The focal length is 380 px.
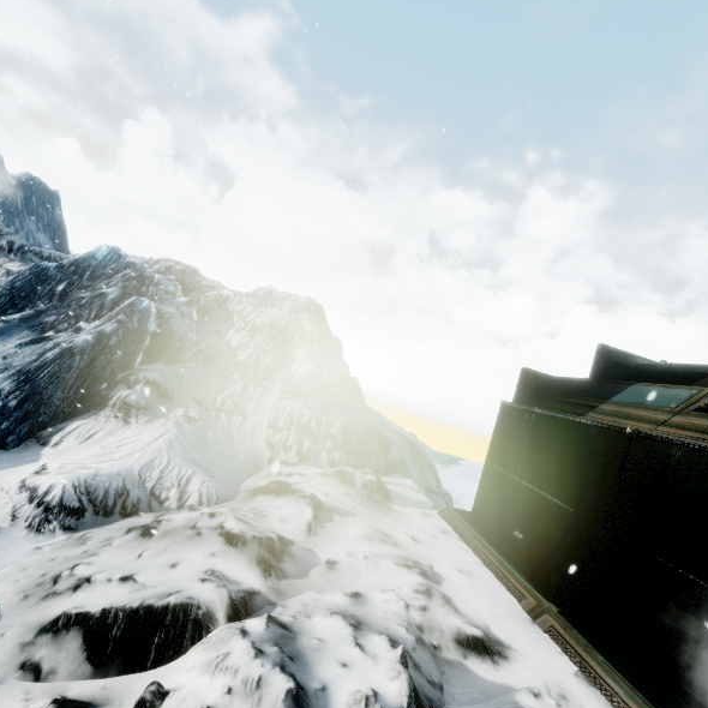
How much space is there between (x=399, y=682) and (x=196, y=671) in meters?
1.65

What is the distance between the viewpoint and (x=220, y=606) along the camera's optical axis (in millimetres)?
3845

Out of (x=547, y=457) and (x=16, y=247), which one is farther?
(x=16, y=247)

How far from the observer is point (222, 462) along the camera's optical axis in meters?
8.78

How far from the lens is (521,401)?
8.84 m

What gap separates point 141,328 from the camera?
1068 centimetres

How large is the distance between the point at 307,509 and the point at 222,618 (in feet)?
9.28

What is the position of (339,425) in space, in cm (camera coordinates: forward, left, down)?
(1098, 42, 207)

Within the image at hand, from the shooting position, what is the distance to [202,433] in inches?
368

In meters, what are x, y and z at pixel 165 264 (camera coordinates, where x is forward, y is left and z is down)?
(15.40, 7.49, -3.52)

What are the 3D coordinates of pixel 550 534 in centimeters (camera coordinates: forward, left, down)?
(637, -330, 305)

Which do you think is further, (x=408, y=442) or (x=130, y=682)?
(x=408, y=442)

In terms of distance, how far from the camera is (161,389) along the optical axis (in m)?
9.78

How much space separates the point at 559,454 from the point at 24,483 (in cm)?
886

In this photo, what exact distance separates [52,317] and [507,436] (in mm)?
12130

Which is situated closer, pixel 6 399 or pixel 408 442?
pixel 6 399

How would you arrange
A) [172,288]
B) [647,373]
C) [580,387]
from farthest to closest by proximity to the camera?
[172,288] → [647,373] → [580,387]

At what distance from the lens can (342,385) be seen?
12328mm

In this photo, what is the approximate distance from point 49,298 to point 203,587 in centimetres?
1085

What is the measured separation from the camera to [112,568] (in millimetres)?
4447

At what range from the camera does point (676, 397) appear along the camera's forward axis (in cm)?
593

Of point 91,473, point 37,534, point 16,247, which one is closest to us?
point 37,534

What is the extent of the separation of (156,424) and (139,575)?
5243 mm
